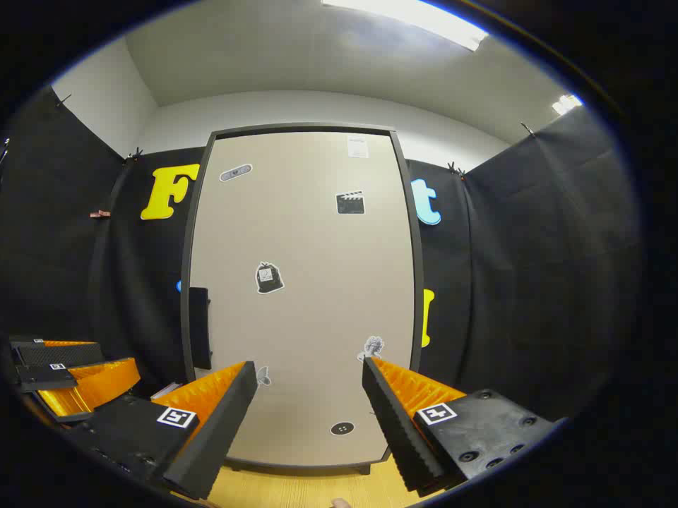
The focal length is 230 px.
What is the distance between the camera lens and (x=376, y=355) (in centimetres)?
30.4

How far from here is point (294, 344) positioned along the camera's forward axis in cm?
29.9

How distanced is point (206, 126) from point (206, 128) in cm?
1.8

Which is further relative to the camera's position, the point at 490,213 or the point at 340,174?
the point at 490,213

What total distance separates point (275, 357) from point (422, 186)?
3.290 feet

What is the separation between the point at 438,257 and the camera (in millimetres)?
926

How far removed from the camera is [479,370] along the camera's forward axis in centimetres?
77.1

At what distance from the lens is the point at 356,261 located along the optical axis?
33.0 centimetres

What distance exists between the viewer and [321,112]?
1214mm

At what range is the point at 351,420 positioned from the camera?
285 mm

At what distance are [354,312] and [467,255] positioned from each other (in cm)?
86.6

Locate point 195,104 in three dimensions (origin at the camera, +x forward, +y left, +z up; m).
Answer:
(1.011, 0.941, 1.224)

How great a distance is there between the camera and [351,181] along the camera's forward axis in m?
0.359

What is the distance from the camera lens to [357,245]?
33.6cm

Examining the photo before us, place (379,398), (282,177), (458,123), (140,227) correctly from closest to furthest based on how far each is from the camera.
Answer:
(379,398), (282,177), (140,227), (458,123)

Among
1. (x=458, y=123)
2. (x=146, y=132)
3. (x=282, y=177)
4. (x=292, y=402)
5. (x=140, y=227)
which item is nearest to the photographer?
(x=292, y=402)

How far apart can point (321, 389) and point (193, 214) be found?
15.39 inches

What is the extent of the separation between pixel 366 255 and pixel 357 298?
74mm

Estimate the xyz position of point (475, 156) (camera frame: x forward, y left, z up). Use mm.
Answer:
(1410, -1123, 870)

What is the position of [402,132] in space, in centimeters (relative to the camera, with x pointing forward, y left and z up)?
(128.9, -46.3, 91.7)

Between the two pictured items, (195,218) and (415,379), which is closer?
(415,379)

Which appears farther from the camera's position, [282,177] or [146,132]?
[146,132]

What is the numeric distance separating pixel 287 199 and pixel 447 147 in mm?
1551
